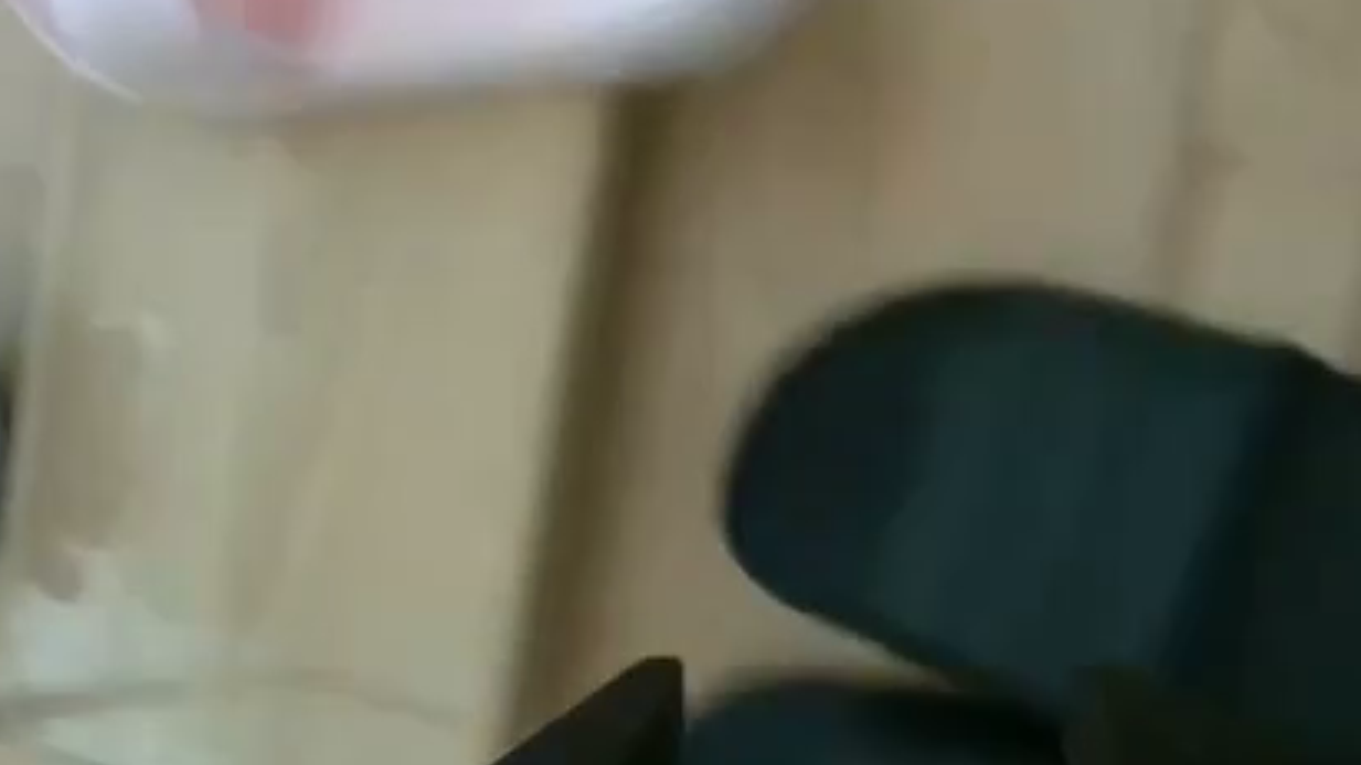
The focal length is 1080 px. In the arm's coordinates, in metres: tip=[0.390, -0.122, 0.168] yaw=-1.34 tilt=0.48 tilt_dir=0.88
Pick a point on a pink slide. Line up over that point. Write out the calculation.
Pink slide: pixel (223, 18)
Spot straight below the gripper: (1010, 635)
Gap right in the picture ≈ -0.188 m
Gap up in the picture ≈ 0.152 m
Picture right, in the arm's axes = (cos(yaw), sin(yaw)) = (cos(-1.34), sin(-1.34)) = (0.229, -0.973)
Picture up, in the arm's axes = (-sin(yaw), cos(yaw)) = (0.973, 0.229)
Move = gap right × picture right + gap up × picture up = -0.188 × (0.229, -0.973) + 0.152 × (0.973, 0.229) = (0.105, 0.218) m
Goal = tip + move = (0.390, -0.122) + (0.105, 0.218) = (0.495, 0.096) m
Length of the move = √(0.105² + 0.218²) = 0.242 m
Lined up already (within 0.02 m)? 0.242 ≥ 0.02, so no
